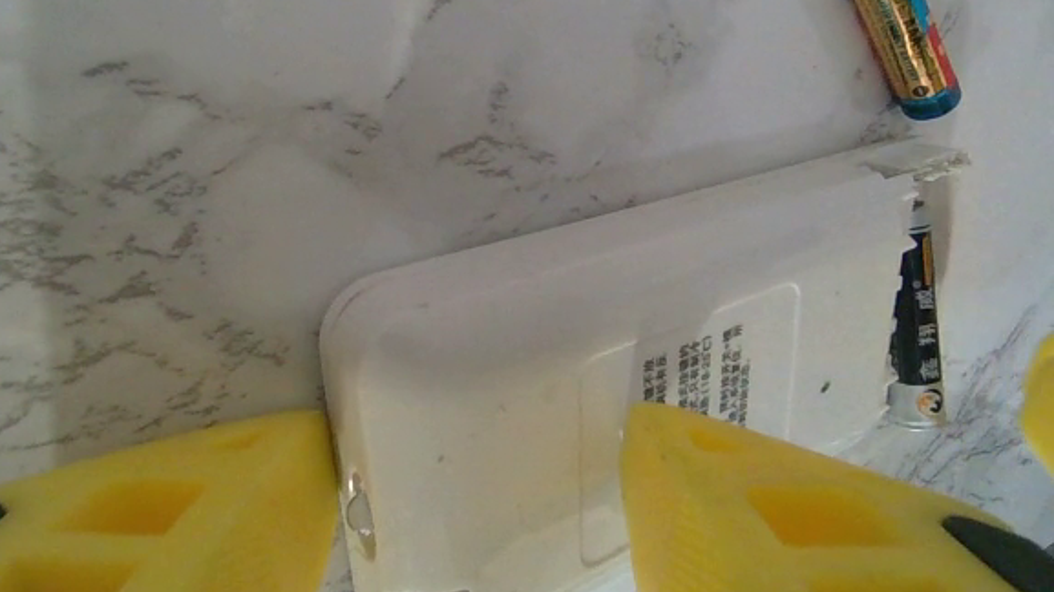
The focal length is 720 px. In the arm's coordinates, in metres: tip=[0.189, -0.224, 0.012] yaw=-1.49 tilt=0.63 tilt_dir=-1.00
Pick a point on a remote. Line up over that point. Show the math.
Remote: pixel (506, 364)
Where the gripper would land: (474, 437)
Error right in the picture ≈ -0.003 m
Error up in the picture ≈ 0.015 m
Picture right, in the arm's axes = (cos(yaw), sin(yaw)) = (cos(-1.49), sin(-1.49)) = (0.081, -0.997)
Picture up, in the arm's axes = (-sin(yaw), cos(yaw)) = (0.997, 0.081)
Move = error right · picture right + error up · picture up = -0.003 · (0.081, -0.997) + 0.015 · (0.997, 0.081) = (0.015, 0.004) m
Goal = tip + move = (0.189, -0.224) + (0.015, 0.004) = (0.204, -0.220) m
Length of the move = √(0.015² + 0.004²) = 0.016 m
Already lined up (within 0.02 m)? 0.016 < 0.02, so yes
